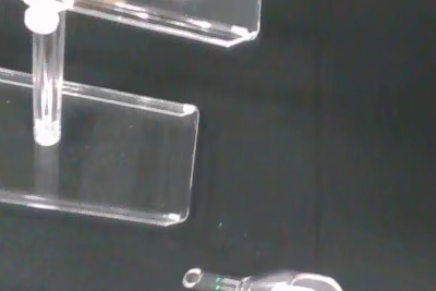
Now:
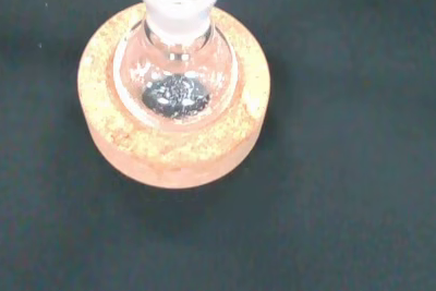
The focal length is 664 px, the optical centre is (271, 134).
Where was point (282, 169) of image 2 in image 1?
out of view
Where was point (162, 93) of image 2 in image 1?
out of view
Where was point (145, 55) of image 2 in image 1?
out of view
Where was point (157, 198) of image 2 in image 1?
out of view
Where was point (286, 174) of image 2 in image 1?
out of view
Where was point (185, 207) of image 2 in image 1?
out of view
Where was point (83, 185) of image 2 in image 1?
out of view
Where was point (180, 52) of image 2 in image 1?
out of view
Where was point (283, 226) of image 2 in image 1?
out of view
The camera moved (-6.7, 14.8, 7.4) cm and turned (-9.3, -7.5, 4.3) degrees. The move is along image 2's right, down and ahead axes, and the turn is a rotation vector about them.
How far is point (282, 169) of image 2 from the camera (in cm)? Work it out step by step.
Same point in image 1: out of view, so can't triangulate
Estimated depth ≈ 29.8 cm
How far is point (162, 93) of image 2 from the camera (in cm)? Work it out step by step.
Same point in image 1: out of view, so can't triangulate
Estimated depth ≈ 26.2 cm
